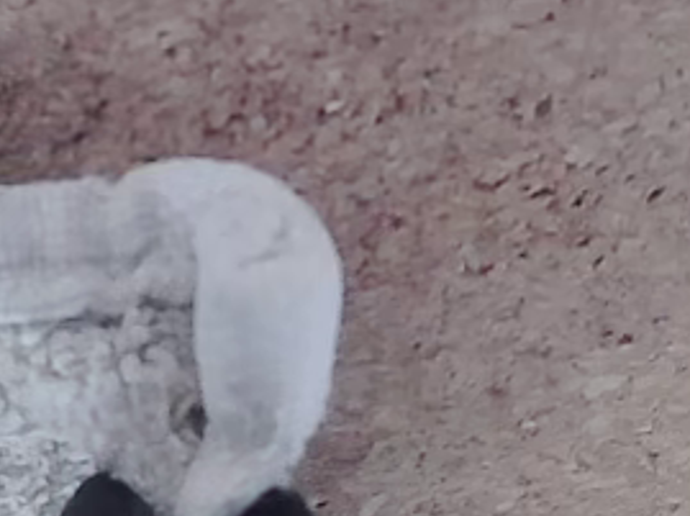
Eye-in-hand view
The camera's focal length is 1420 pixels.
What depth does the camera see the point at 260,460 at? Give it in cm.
The estimated depth of the point at 260,460 from the camera is 9.5 cm.

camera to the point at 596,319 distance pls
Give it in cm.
Seen from the camera, the point at 596,319 lies at a depth of 10.0 cm.

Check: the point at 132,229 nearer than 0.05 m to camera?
No

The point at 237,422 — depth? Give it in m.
The distance from the camera to the point at 237,422 is 0.095 m.

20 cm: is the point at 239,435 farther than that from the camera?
No

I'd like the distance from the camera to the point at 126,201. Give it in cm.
Measured from the camera, the point at 126,201 is 9.4 cm away.

